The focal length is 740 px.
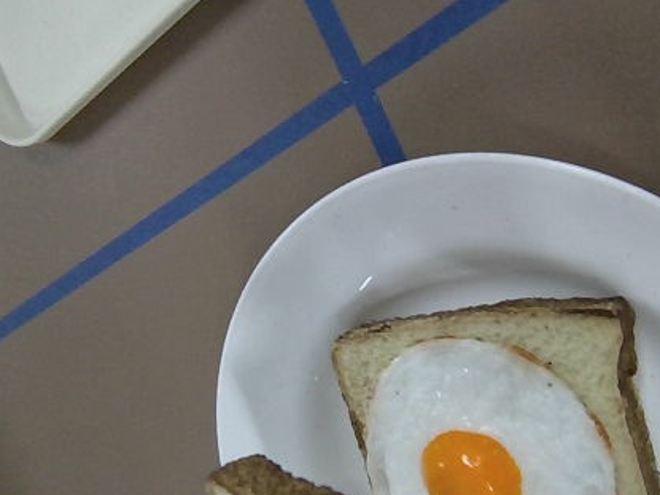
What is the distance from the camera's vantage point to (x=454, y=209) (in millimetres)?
232

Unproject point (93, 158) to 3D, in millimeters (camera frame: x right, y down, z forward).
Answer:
(-113, -42, 363)

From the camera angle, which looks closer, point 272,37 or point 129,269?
point 272,37

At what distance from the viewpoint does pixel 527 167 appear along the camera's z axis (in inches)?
8.26

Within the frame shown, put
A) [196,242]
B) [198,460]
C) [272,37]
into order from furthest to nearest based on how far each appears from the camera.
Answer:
[198,460], [196,242], [272,37]

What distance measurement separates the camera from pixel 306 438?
0.291m

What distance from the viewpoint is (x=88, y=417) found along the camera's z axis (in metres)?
0.397

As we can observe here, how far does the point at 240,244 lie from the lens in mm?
321

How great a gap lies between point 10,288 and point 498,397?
0.293 meters

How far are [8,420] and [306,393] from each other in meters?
0.235

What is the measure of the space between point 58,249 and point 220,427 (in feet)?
0.493

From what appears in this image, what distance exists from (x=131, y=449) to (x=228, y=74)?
0.653 feet

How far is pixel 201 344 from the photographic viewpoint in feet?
1.128

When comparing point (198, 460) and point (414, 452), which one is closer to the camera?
point (414, 452)

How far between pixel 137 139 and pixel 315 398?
0.147 m

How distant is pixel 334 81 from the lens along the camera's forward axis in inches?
11.16

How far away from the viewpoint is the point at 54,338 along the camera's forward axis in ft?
1.317

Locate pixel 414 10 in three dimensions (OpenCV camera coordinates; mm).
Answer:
(30, -83, 261)

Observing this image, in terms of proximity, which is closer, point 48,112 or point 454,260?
point 454,260

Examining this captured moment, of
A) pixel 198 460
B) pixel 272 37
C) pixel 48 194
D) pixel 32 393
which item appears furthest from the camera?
pixel 32 393

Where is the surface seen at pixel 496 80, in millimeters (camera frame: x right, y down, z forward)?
(56, -56, 248)

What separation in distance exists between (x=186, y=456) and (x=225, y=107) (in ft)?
0.553

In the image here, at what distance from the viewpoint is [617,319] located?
0.693 feet
